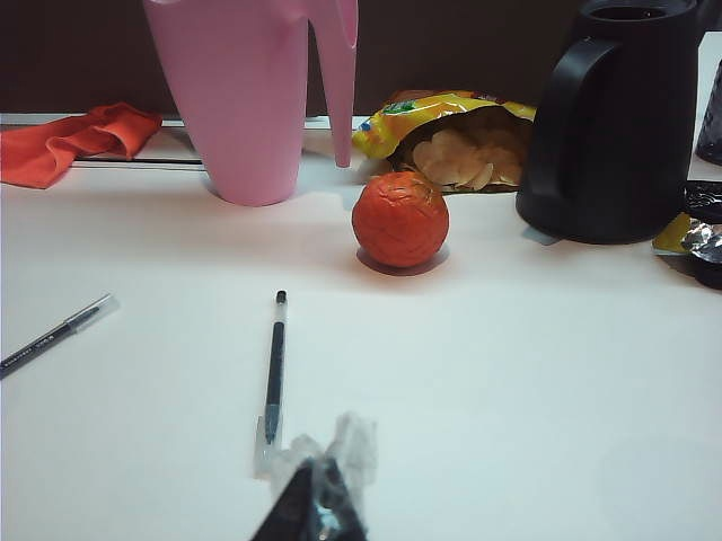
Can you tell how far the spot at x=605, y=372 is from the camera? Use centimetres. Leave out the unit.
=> 30.1
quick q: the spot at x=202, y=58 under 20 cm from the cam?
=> No
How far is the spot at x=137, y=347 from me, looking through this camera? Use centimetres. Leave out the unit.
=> 33.6
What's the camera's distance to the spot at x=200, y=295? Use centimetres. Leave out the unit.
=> 38.4
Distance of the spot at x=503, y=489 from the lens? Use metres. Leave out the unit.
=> 0.241
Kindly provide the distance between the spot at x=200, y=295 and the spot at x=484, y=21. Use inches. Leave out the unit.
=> 17.4
